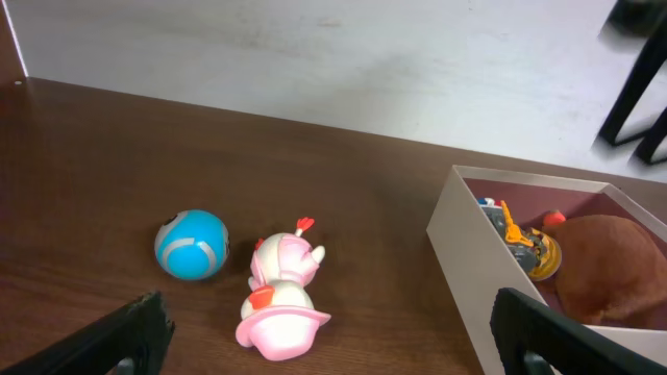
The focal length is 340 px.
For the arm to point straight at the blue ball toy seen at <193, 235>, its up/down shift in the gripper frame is 78 mm down.
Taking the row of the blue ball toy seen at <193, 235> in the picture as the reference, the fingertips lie below it.
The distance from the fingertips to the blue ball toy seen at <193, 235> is 202 mm.
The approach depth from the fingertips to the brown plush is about 162 mm.
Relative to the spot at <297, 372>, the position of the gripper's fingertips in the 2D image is higher.
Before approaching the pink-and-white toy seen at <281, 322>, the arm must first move 35 mm left and 109 mm down.
